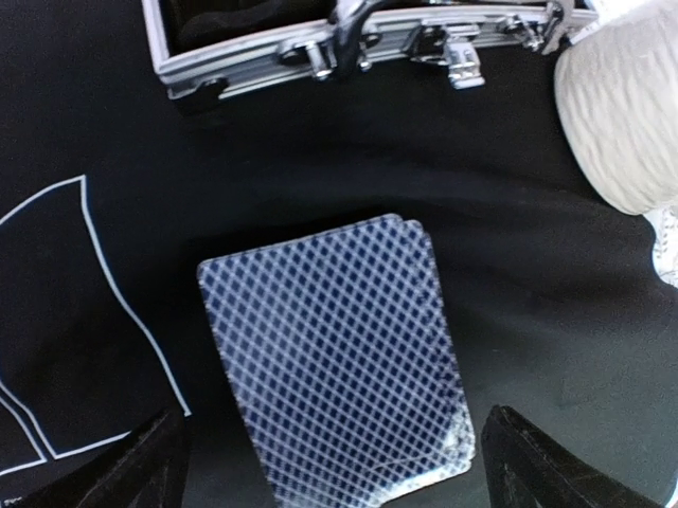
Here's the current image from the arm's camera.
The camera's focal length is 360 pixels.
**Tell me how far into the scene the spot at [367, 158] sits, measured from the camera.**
11.9 centimeters

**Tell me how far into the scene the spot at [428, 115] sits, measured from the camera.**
13.1 centimeters

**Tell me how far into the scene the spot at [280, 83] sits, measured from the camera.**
12.2 centimeters

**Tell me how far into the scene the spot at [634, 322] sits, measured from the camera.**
14.0 centimeters

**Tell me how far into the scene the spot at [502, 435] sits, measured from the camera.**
8.2 centimeters

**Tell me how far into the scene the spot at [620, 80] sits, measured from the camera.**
10.5 centimeters

